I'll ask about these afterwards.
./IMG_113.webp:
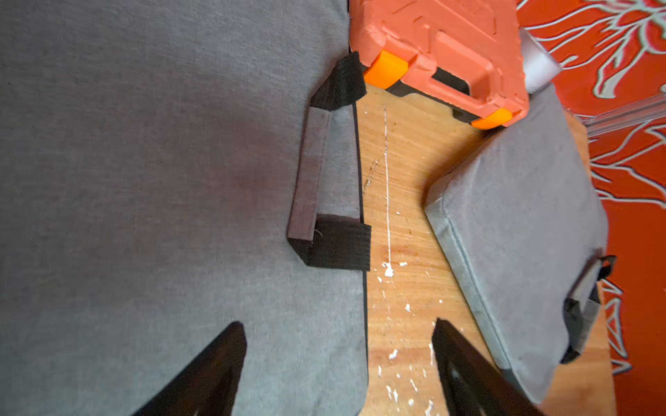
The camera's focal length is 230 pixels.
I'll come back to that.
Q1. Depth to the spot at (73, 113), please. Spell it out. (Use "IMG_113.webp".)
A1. One hundred twenty-seven millimetres.

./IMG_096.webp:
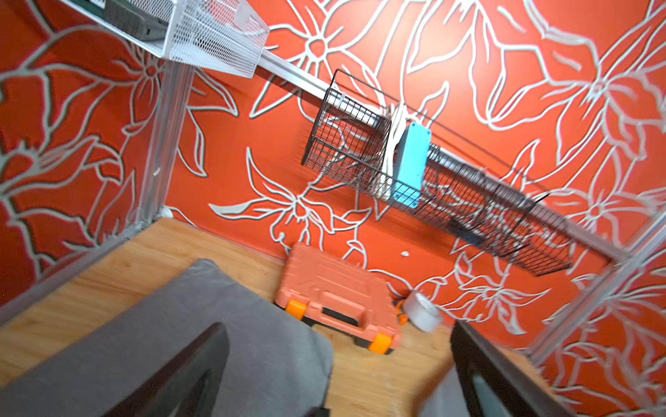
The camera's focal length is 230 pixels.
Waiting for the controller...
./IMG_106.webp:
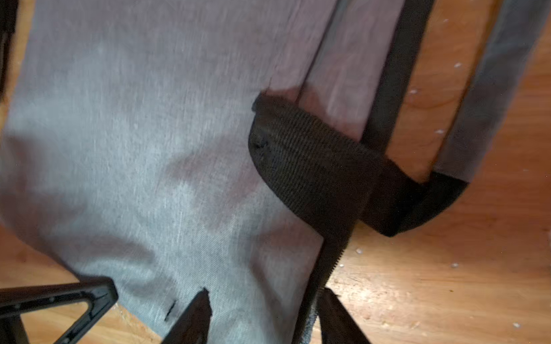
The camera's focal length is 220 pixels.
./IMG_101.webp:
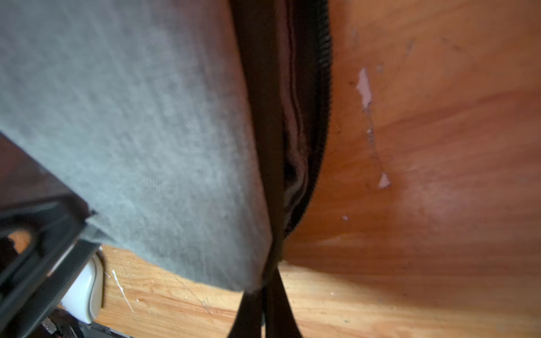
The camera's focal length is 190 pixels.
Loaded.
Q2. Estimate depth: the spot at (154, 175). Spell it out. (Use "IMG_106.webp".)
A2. One hundred thirty-six millimetres.

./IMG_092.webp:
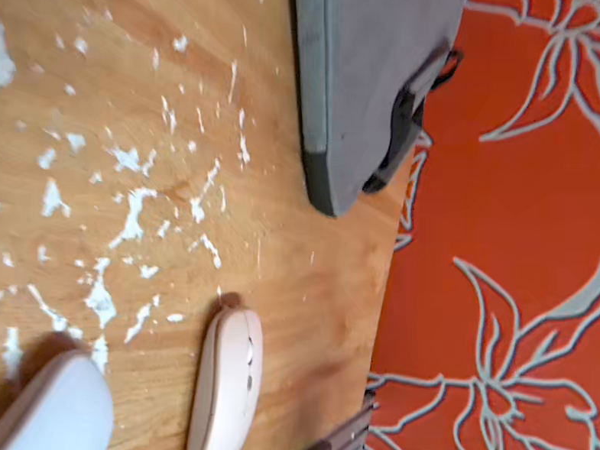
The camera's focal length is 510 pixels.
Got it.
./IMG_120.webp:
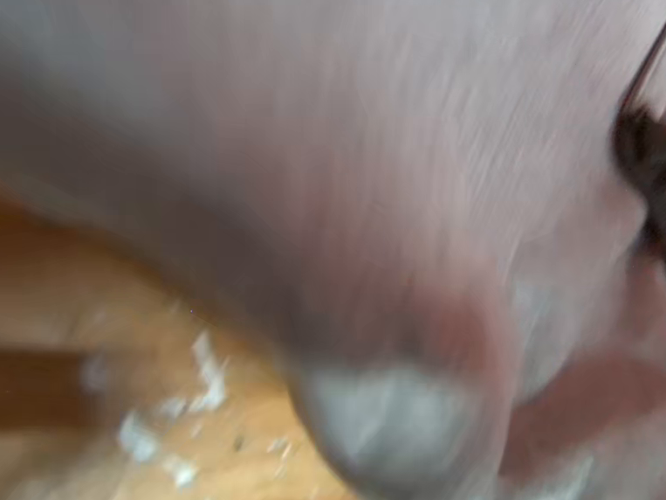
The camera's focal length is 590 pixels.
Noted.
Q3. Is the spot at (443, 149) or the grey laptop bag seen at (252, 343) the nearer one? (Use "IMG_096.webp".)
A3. The grey laptop bag seen at (252, 343).

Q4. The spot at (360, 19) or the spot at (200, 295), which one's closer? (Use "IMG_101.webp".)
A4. The spot at (360, 19).

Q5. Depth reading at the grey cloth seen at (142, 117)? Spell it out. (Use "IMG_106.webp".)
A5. One hundred thirty-four millimetres.

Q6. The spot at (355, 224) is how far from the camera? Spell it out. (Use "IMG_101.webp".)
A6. Eighty-two millimetres.

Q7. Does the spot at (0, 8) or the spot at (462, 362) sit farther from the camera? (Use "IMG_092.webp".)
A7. The spot at (462, 362).

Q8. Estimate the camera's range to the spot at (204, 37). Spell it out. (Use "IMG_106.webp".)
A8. One hundred twenty-one millimetres.

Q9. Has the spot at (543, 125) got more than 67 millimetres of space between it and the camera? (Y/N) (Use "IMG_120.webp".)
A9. Y.

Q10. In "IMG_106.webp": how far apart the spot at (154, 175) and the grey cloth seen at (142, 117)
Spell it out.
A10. Thirty-three millimetres.

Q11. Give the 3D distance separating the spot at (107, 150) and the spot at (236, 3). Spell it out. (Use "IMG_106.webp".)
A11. One hundred eighteen millimetres.

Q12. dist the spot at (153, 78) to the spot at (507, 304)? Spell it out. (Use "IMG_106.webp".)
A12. Two hundred thirty-four millimetres.

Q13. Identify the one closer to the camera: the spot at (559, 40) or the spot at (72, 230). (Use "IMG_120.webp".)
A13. The spot at (72, 230).

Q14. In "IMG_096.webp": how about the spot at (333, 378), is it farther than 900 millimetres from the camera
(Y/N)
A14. N.

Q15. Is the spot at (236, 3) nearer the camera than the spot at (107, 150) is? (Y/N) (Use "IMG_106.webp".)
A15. Y.

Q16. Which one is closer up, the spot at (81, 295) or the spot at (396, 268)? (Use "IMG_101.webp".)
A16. The spot at (396, 268).

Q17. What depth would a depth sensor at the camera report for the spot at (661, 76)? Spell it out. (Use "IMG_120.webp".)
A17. Two hundred four millimetres.

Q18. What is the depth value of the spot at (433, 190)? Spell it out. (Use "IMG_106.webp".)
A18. One hundred thirty-six millimetres.

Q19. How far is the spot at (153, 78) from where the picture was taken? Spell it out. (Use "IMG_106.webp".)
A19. One hundred thirty millimetres.

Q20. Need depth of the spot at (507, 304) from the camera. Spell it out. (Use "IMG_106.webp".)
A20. One hundred twenty-eight millimetres.

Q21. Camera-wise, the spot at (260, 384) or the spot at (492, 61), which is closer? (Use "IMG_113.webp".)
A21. The spot at (260, 384).

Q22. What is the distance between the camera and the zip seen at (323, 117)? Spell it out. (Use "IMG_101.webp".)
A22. Seventy-one millimetres.

